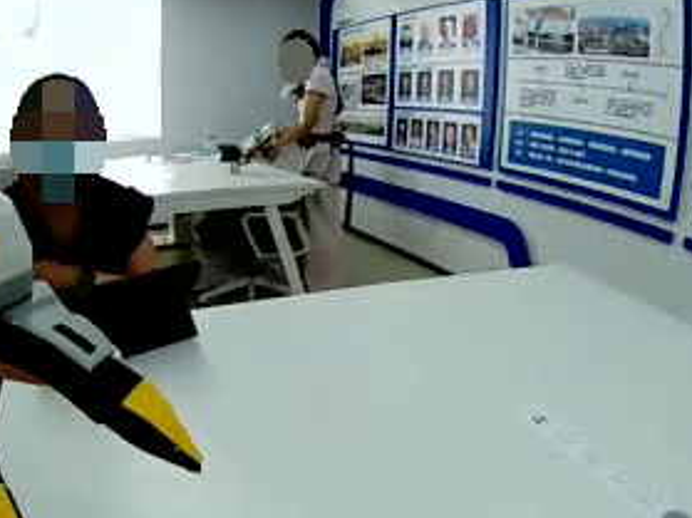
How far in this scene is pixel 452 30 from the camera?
3133 millimetres

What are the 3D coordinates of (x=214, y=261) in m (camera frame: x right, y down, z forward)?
(-0.728, 0.005, 2.858)

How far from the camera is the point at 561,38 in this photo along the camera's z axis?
7.806 feet

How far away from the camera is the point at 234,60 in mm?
4483

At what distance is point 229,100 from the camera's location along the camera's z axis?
453.7 cm

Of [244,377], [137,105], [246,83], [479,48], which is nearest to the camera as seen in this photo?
[244,377]

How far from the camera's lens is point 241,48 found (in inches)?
176.43

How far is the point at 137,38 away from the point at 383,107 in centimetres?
221.5

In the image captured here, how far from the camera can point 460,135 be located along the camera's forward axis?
10.567ft

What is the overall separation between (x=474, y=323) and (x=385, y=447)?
0.38 metres

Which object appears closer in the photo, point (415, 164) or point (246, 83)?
point (415, 164)

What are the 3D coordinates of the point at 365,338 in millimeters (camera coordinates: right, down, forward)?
(29, 115, 757)

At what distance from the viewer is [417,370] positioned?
66.5 centimetres

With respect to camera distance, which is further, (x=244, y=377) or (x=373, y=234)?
(x=373, y=234)

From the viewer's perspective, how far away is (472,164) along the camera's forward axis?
3.16m

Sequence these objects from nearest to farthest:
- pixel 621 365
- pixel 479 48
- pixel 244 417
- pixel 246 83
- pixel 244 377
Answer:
1. pixel 244 417
2. pixel 244 377
3. pixel 621 365
4. pixel 479 48
5. pixel 246 83

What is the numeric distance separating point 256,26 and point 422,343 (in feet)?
14.75

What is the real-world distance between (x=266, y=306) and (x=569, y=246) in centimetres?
212.4

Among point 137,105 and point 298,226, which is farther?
point 137,105

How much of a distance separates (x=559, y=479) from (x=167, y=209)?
6.401 feet

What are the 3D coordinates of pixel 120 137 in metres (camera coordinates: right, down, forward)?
(-1.926, -1.120, 4.201)

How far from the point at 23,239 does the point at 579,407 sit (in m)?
0.61

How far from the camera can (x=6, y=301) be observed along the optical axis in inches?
8.58
